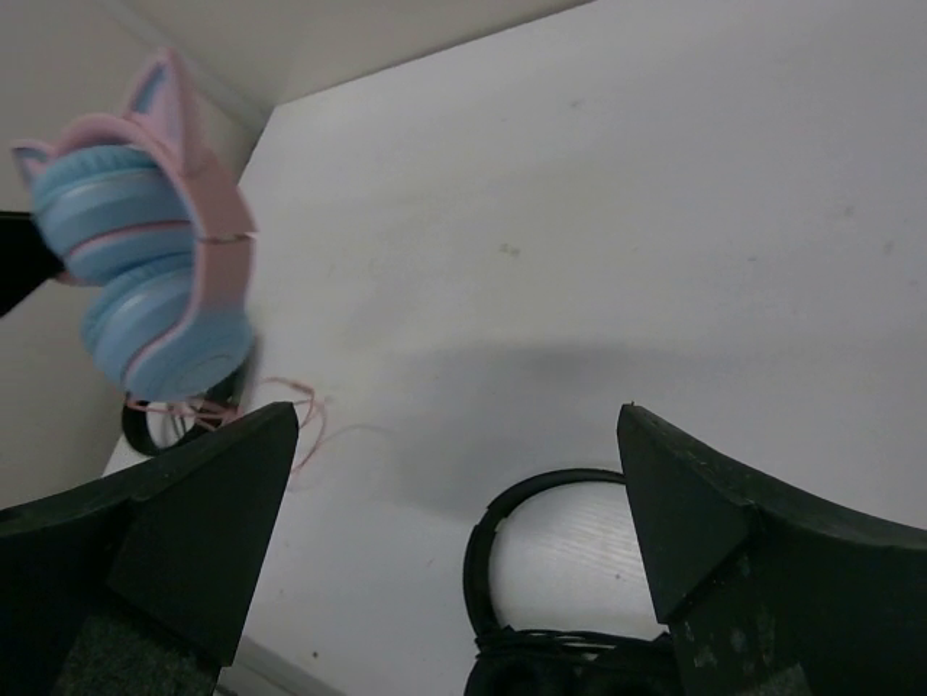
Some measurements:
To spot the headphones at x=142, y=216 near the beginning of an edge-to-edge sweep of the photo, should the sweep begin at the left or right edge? Left
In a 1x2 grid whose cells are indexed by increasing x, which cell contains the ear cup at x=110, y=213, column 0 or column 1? Column 0
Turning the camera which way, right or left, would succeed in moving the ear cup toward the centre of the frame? Left
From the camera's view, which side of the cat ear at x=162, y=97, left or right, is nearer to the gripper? Right
